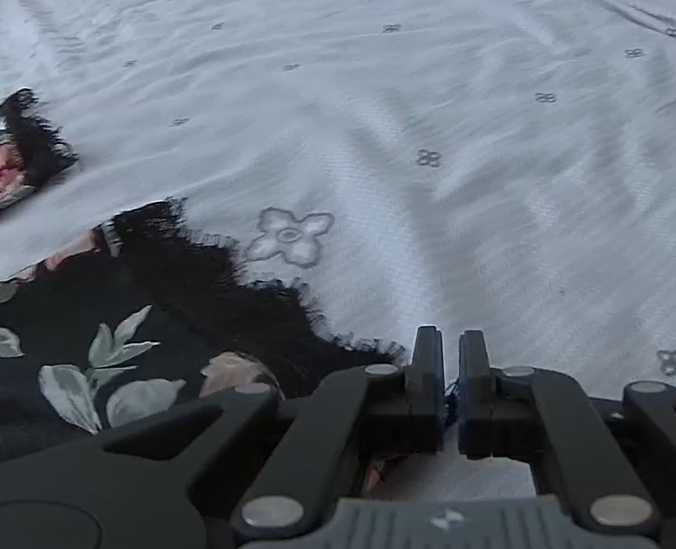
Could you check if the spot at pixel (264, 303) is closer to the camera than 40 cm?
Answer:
yes
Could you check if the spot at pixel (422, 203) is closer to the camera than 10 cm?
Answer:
no
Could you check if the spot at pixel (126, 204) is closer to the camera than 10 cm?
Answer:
no
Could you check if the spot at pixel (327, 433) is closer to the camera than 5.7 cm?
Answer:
no
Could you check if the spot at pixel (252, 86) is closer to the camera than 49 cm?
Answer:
yes
